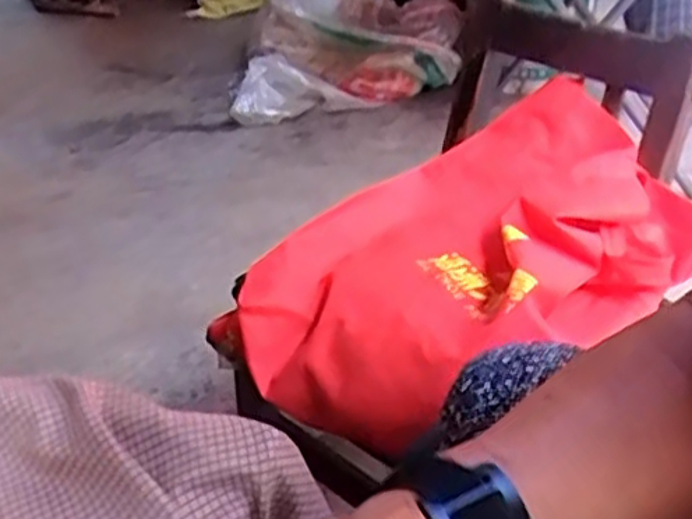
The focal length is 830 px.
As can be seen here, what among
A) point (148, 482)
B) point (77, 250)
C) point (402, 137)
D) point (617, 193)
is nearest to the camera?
point (148, 482)

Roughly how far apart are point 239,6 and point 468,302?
1.501 meters

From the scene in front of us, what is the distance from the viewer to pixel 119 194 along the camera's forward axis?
1.400 metres

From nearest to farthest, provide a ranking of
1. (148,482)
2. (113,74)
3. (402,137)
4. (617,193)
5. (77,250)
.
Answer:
(148,482), (617,193), (77,250), (402,137), (113,74)

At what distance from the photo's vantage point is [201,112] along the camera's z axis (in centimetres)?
159.7

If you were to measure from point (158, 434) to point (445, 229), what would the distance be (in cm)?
32.4

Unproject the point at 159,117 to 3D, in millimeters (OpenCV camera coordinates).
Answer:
(-354, -269, 1565)

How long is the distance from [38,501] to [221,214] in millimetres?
895

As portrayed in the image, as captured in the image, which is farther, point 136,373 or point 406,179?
point 136,373

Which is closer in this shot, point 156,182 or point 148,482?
point 148,482

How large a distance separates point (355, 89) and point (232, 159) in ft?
0.949

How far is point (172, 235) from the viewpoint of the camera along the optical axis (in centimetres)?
128.1

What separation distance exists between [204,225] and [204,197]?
0.307 ft

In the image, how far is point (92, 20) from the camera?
1.950 metres

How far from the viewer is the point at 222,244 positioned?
123.8 cm

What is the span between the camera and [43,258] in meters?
1.293

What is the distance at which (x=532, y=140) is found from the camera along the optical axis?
0.728m

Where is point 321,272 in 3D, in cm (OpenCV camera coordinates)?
(-2.0, 1.1, 66.7)

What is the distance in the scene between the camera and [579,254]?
617 mm

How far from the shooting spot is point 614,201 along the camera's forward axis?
637 millimetres

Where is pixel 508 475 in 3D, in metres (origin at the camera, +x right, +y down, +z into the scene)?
(0.059, 0.078, 0.301)

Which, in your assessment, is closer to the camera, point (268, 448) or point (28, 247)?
point (268, 448)

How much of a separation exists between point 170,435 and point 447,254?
0.280 metres
